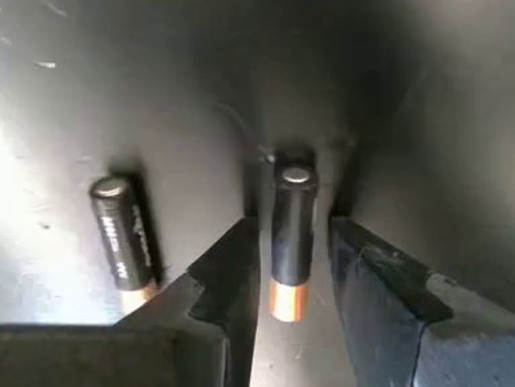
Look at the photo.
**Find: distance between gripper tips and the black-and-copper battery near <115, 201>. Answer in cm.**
Approximately 4.4 cm.

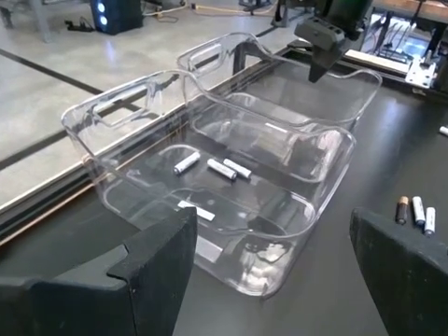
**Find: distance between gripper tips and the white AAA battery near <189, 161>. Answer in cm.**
Approximately 30.7 cm.

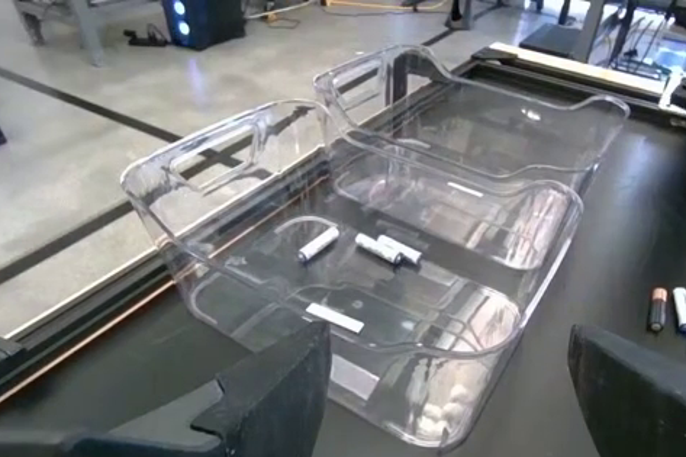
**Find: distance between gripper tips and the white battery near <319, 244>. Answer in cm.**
Approximately 30.7 cm.

